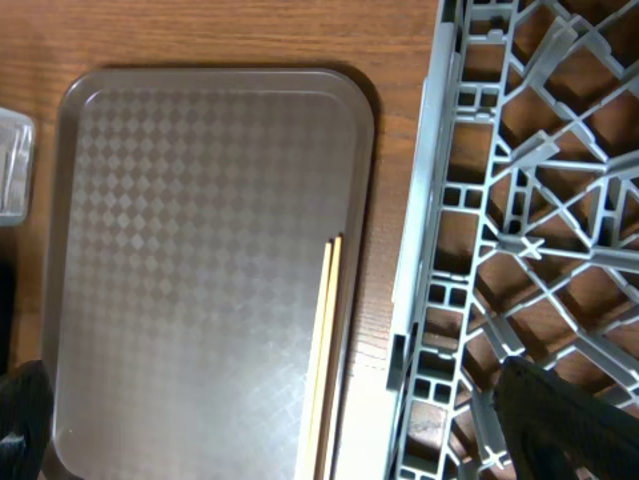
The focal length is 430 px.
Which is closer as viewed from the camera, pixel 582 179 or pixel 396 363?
pixel 396 363

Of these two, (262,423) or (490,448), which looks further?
(262,423)

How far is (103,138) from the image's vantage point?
1.278ft

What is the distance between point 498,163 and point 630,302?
0.116 metres

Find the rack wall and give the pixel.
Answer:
(421, 267)

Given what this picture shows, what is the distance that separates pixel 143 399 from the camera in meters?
0.384

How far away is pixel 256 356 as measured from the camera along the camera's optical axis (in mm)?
354

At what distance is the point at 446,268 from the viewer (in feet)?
1.025

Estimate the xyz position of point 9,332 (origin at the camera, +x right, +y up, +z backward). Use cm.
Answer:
(-32.9, -9.9, -42.6)

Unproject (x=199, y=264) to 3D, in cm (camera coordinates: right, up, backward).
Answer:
(-10.5, -2.1, -36.6)

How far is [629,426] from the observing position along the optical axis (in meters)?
0.069

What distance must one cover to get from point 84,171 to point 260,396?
0.267 metres

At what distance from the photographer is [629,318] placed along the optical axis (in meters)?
0.277

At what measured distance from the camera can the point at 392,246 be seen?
326 mm

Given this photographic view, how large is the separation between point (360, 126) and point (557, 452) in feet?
0.910

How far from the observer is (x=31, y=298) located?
0.419 m

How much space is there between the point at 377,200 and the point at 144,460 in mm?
316

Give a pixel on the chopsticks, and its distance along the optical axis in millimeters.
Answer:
[324,332], 337 millimeters

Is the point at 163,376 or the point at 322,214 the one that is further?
the point at 163,376
